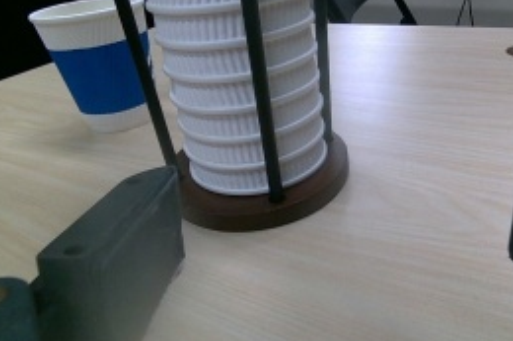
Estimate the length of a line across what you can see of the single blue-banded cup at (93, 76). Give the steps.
Real size: about 10.8 cm
Edges: (69, 3), (112, 130)
Size in pixels = sqrt((112 - 69)^2 + (130 - 3)^2) = 134 px
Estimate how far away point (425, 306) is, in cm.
16.3
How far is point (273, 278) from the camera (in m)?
0.184
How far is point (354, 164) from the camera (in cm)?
25.8
